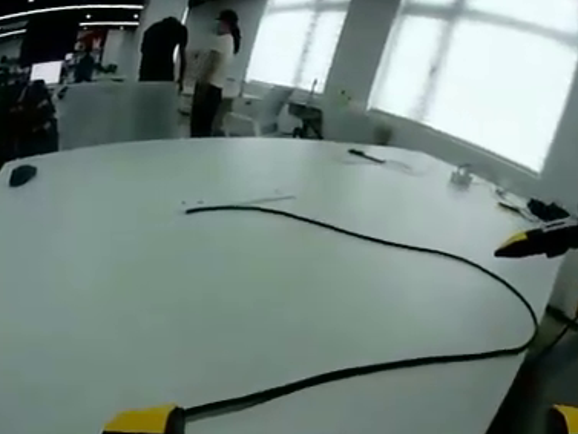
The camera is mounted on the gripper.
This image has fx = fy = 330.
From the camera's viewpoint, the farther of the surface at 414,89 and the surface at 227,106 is the surface at 227,106.
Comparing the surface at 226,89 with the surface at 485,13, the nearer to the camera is the surface at 485,13.
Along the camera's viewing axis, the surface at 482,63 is two hundred thirteen centimetres out.
